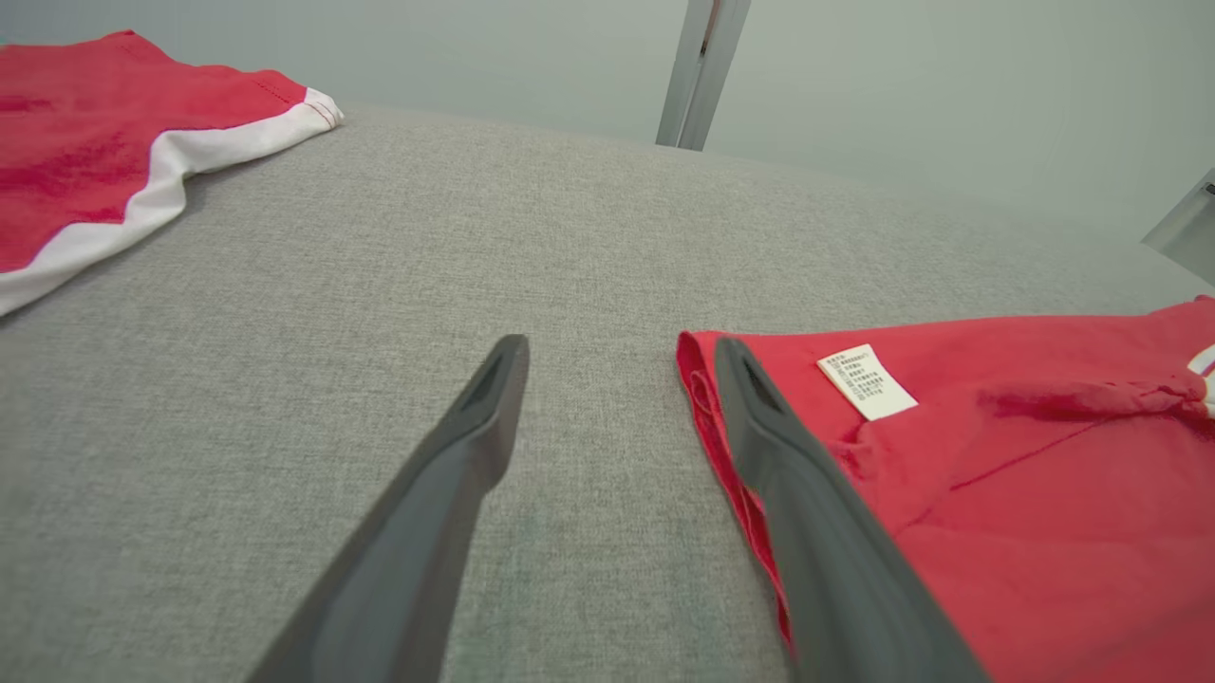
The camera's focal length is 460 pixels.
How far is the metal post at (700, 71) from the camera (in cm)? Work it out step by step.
True span ~ 7.3 cm
Opposite edges: (674, 65), (725, 77)
Span in pixels = sqrt((725 - 674)**2 + (77 - 65)**2) = 52 px
Distance = focal length * true span / span in pixels = 460 * 7.3 / 52 = 64.6 cm
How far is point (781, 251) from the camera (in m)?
0.270
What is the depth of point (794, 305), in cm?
23.4
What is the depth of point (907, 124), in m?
0.695
